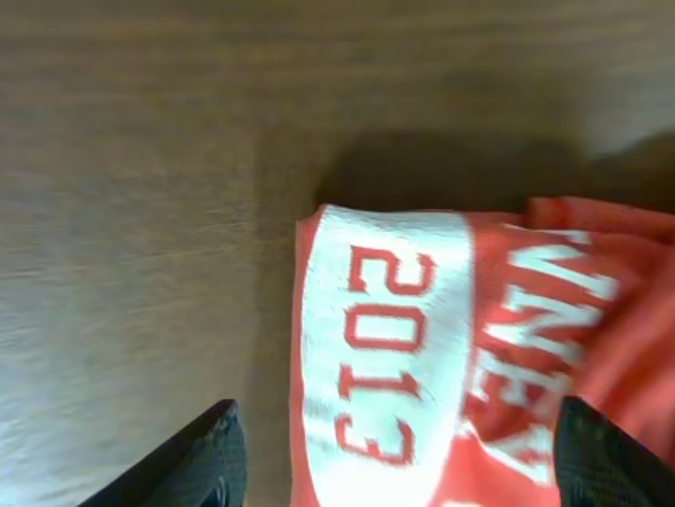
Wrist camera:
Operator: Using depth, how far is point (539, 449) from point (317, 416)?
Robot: About 7.6 centimeters
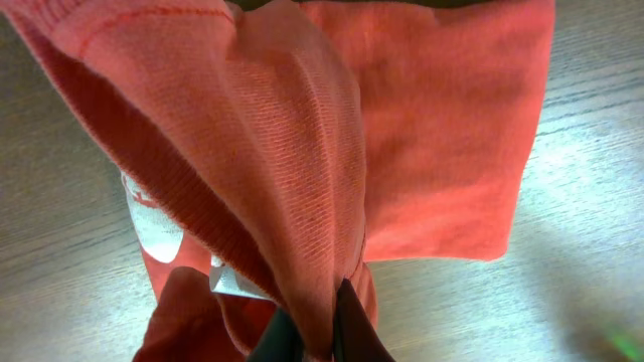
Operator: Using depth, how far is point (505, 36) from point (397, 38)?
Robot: About 5.5 centimeters
